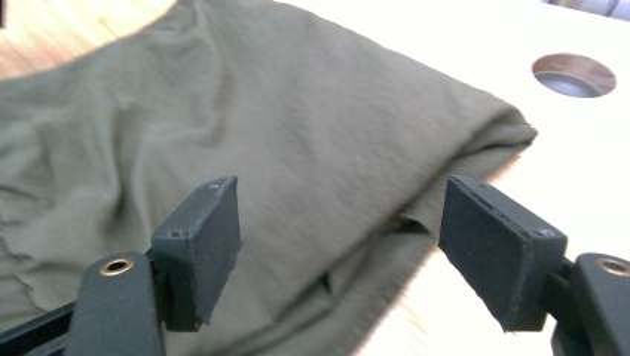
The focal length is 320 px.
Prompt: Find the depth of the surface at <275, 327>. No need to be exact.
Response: 129 mm

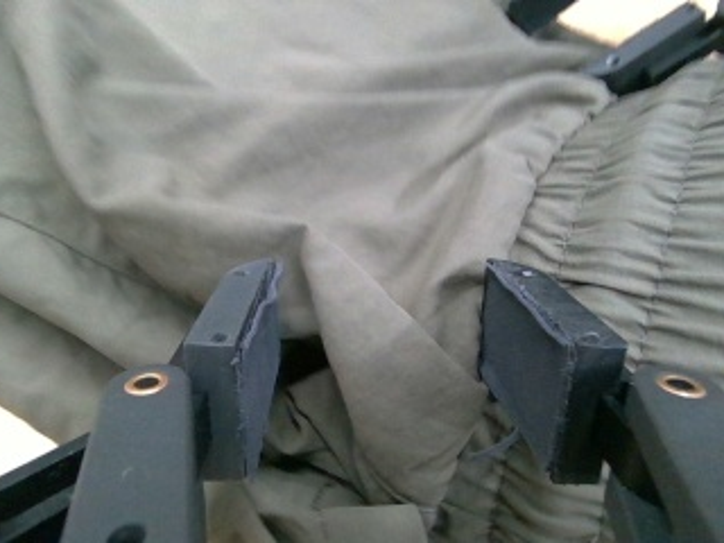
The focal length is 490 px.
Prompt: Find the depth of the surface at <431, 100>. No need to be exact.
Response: 200 mm

